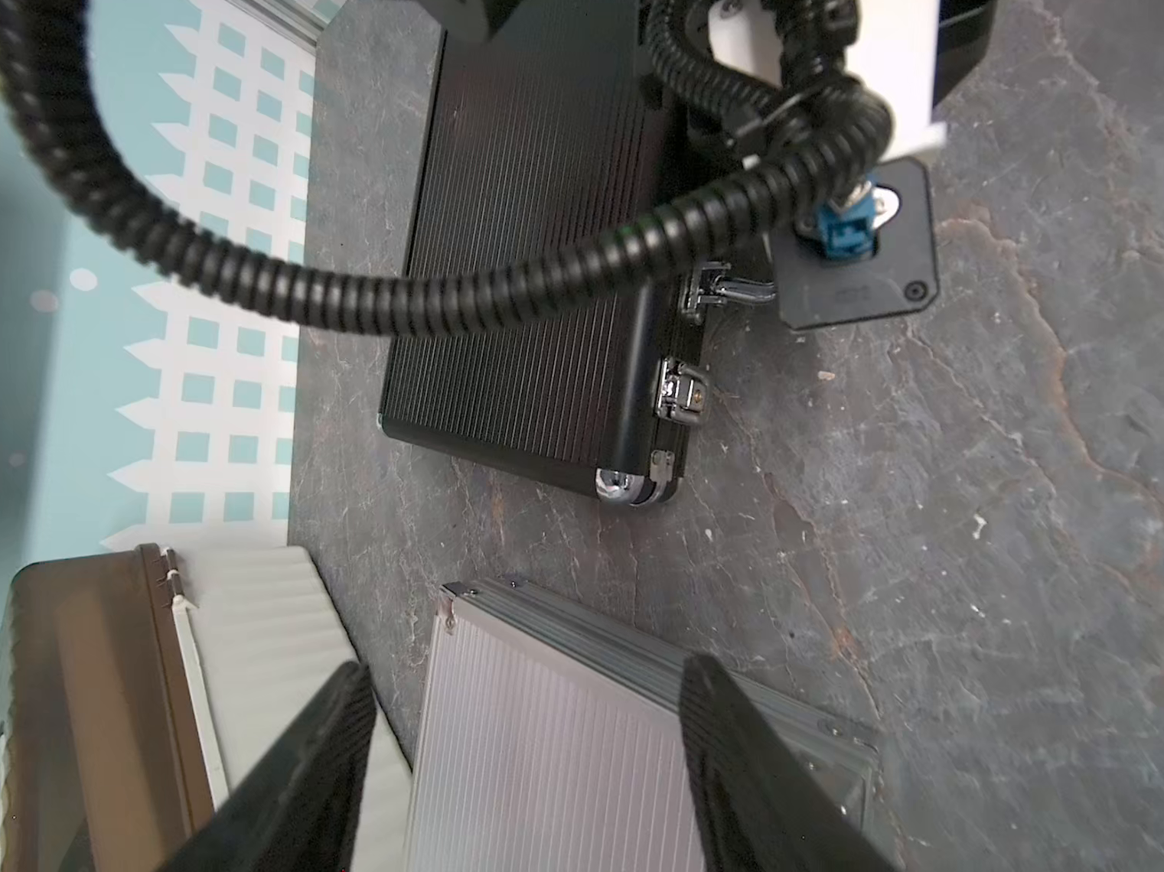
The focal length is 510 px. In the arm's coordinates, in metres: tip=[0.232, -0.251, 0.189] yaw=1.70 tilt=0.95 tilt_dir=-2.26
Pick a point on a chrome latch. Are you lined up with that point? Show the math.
Chrome latch: pixel (682, 398)
Spot straight below the gripper: (811, 575)
Offset right in the image ~ -0.036 m
Offset up in the image ~ 0.073 m
Image right, in the arm's axes = (cos(yaw), sin(yaw)) = (cos(1.70), sin(1.70)) = (-0.129, 0.992)
Image up, in the arm's axes = (-sin(yaw), cos(yaw)) = (-0.992, -0.129)
Move = offset right * image right + offset up * image up = -0.036 * (-0.129, 0.992) + 0.073 * (-0.992, -0.129) = (-0.068, -0.045) m
Target = tip + move = (0.232, -0.251) + (-0.068, -0.045) = (0.164, -0.296) m
Distance to move = sqrt((-0.068)**2 + (-0.045)**2) = 0.082 m
Lined up (within 0.02 m)? 0.082 >= 0.02, so no
